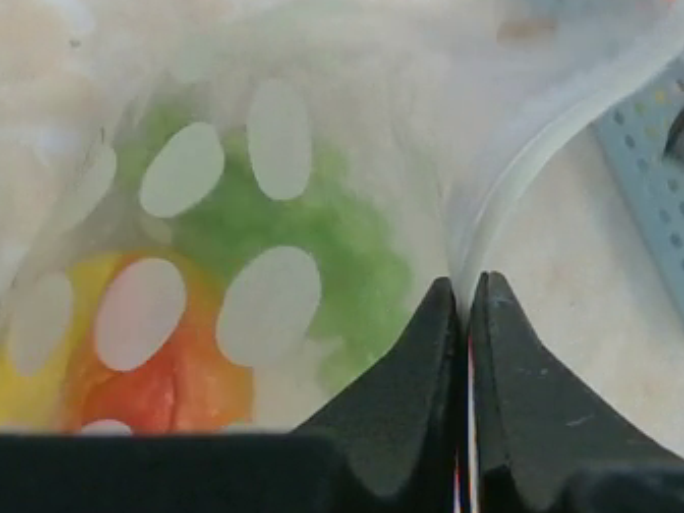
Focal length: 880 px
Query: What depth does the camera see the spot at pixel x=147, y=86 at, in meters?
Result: It's roughly 0.368 m from the lens.
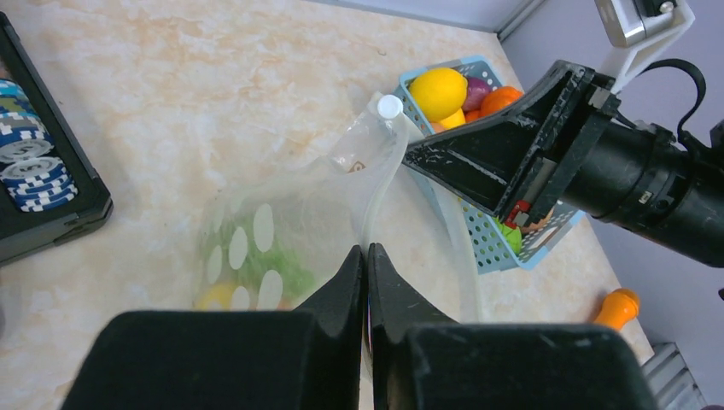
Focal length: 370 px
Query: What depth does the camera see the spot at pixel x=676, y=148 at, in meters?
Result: It's roughly 0.214 m from the lens.
